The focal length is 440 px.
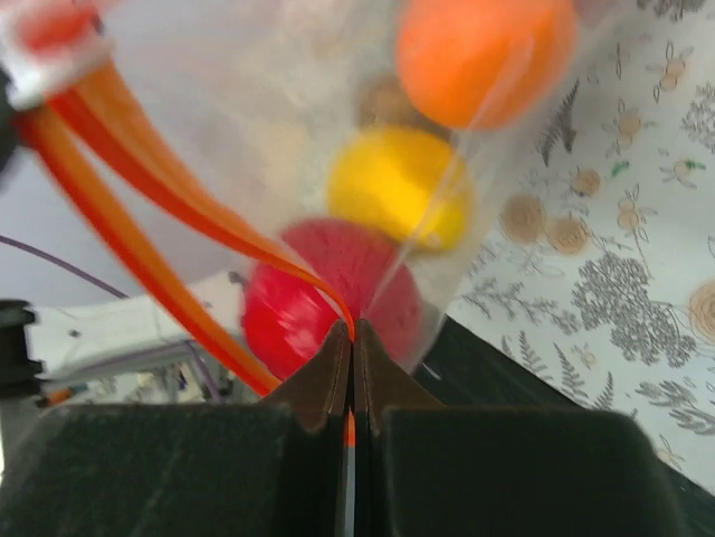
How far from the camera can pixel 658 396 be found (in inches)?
11.16

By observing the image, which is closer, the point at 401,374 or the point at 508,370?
the point at 401,374

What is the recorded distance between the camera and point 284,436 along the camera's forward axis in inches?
1.46

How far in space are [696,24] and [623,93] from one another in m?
0.046

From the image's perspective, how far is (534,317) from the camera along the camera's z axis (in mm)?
351

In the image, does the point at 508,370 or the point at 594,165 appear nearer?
the point at 594,165

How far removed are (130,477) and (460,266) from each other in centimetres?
38.8

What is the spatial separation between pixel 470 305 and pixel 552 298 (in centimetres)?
8.2

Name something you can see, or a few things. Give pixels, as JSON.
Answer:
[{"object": "zipper", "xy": [146, 180]}, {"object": "red fruit", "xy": [303, 295]}, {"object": "orange fruit", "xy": [486, 57]}, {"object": "yellow fruit", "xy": [397, 185]}]

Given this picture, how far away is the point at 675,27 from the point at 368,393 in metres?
0.301

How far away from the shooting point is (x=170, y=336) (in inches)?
16.94

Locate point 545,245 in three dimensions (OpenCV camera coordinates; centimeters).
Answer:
(14.5, -2.1, 33.7)

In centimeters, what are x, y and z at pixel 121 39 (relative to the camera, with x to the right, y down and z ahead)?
(-30.9, -30.5, 56.6)

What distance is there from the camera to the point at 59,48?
0.082 metres

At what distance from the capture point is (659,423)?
285 mm

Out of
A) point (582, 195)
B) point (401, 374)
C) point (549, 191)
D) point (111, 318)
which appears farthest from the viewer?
point (111, 318)

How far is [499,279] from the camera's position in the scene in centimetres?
37.4

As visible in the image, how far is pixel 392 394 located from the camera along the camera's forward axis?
85 mm
